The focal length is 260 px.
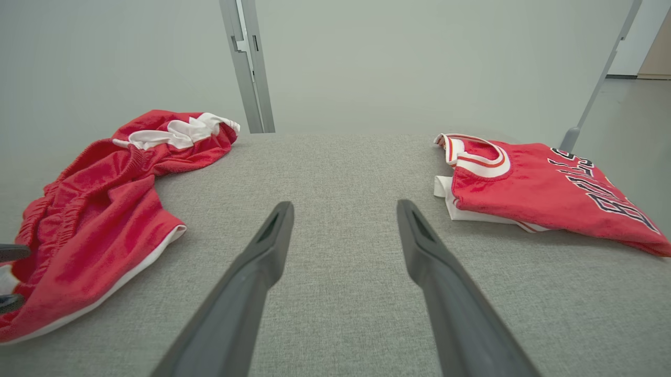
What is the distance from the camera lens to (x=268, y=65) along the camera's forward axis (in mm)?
682

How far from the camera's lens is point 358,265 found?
218 mm

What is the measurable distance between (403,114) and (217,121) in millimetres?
559

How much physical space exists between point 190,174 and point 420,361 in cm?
32.2

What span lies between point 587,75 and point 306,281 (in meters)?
0.991

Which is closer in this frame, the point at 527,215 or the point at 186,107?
the point at 527,215

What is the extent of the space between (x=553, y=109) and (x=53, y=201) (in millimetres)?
1111

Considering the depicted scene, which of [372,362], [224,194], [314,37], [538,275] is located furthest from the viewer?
[314,37]

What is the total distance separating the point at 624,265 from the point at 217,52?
0.824 metres

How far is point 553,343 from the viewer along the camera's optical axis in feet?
0.557

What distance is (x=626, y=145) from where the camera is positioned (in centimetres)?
165.7

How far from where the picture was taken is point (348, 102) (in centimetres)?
74.4

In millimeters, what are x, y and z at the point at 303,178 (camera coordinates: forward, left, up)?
(320, 39, 10)

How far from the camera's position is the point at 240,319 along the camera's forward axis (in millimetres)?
63

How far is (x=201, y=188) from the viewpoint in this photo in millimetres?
305

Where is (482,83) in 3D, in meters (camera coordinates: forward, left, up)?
(0.724, -0.415, 0.293)

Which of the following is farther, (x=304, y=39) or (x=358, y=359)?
(x=304, y=39)

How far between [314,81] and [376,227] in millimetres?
571

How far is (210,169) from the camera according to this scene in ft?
1.119

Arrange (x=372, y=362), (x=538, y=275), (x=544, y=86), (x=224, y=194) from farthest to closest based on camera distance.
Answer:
(x=544, y=86)
(x=224, y=194)
(x=538, y=275)
(x=372, y=362)

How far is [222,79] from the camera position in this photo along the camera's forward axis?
0.695m

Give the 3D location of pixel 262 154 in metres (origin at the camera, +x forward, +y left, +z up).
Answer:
(0.379, 0.107, 0.047)

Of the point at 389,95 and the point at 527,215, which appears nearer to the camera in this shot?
the point at 527,215
